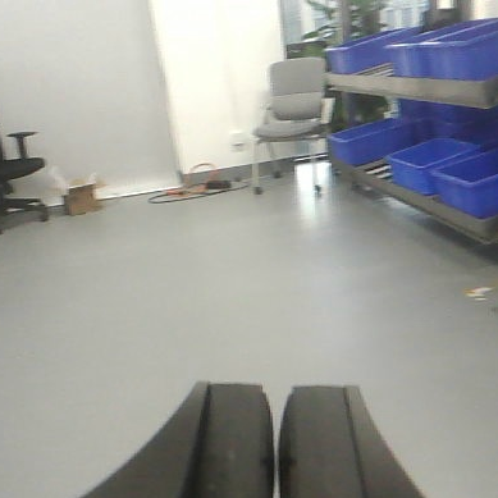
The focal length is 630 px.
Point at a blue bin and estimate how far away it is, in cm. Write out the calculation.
Location: (405, 169)
Opposite edges: (393, 181), (476, 150)
Size in pixels = √((476 - 393)² + (181 - 150)²) = 89 px
Actual size ≈ 43.1 cm
Distance from the camera = focal length · actual size / size in pixels = 630 · 43.1 / 89 = 305.1 cm
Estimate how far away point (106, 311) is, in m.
2.669
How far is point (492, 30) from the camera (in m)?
2.657
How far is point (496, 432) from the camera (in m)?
1.592
